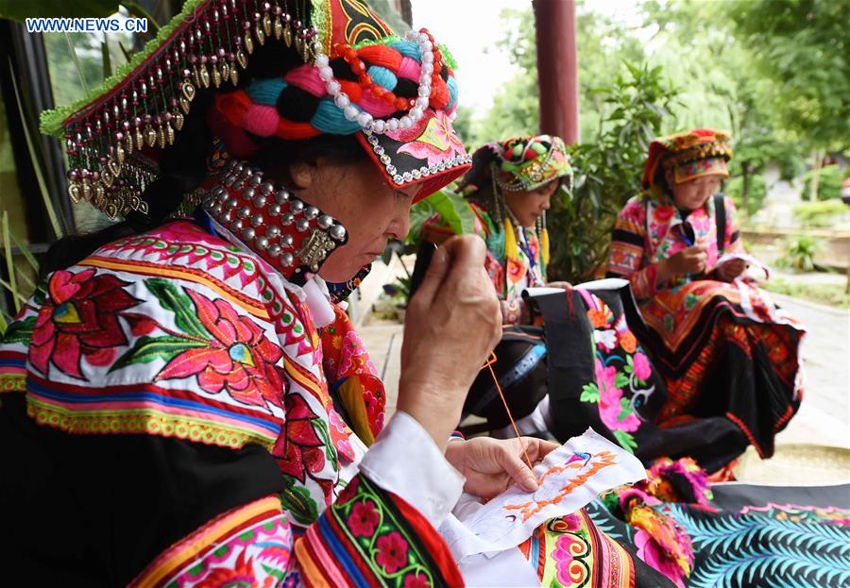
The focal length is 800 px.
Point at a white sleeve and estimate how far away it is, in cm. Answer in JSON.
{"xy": [414, 468], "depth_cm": 75.3}
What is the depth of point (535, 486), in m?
1.005
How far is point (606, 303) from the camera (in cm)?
203.0
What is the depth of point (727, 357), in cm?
223.9
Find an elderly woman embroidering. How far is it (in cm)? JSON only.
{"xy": [705, 308], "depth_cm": 229.8}
